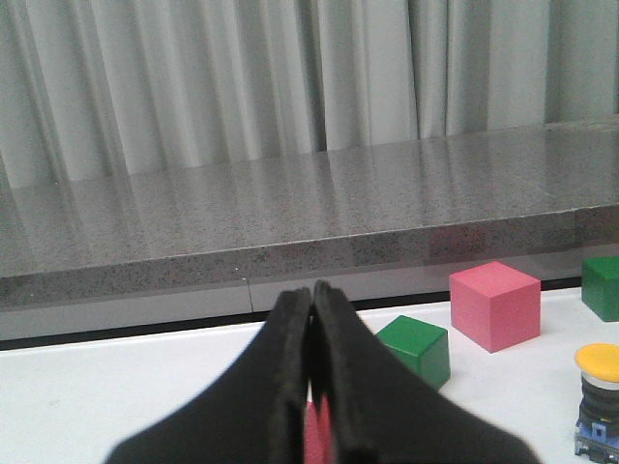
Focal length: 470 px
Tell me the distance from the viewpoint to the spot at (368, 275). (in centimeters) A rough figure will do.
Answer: 55
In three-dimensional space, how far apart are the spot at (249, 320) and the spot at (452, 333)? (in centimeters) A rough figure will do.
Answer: 24
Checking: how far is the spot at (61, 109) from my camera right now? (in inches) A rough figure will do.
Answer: 44
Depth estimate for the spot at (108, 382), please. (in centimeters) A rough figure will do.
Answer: 49
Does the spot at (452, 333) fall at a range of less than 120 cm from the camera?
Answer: yes
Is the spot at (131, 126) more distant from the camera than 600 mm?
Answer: yes
